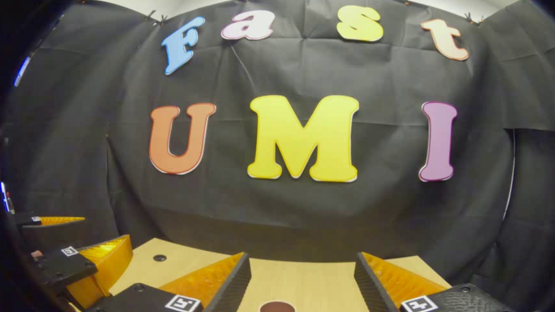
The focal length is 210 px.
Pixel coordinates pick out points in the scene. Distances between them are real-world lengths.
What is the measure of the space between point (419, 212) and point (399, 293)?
26.59 inches

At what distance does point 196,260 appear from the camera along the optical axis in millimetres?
644

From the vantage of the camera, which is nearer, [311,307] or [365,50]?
[311,307]

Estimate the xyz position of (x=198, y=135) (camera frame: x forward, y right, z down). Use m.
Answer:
(0.743, -0.300, -0.091)

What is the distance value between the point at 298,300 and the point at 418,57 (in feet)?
3.452

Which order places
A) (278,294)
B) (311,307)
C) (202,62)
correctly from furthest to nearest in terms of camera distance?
(202,62), (278,294), (311,307)

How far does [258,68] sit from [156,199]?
2.394 feet

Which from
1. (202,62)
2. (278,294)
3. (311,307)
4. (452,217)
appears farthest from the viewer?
(202,62)

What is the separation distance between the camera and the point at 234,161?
2.318ft

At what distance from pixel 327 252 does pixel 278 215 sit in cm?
24.7

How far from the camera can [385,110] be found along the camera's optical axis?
1.998 ft

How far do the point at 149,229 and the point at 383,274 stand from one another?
1.020 m

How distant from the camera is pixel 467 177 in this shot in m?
0.514

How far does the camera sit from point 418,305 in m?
0.047

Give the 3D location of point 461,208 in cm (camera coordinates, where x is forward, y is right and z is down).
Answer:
(51.5, 68.2, 21.6)

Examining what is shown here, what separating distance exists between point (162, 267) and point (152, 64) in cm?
106.1

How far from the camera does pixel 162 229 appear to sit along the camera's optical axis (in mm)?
775

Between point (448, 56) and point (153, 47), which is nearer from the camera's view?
point (448, 56)

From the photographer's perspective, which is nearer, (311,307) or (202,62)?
(311,307)

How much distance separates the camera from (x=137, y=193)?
0.785m

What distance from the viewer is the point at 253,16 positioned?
763 mm

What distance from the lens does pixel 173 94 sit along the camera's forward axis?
79.3 cm

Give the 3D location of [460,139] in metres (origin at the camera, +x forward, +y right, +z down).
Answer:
(0.525, 0.652, -0.084)
